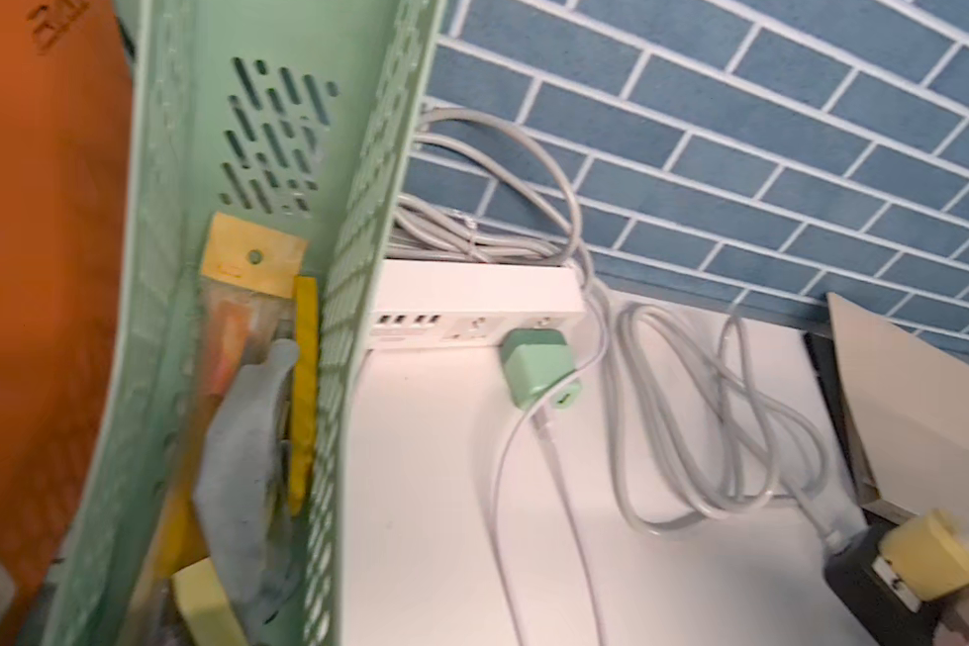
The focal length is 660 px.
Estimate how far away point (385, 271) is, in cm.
37.9
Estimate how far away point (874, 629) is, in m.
0.427
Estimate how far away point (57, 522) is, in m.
0.273
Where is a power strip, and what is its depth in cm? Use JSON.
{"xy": [443, 305], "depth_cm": 39.2}
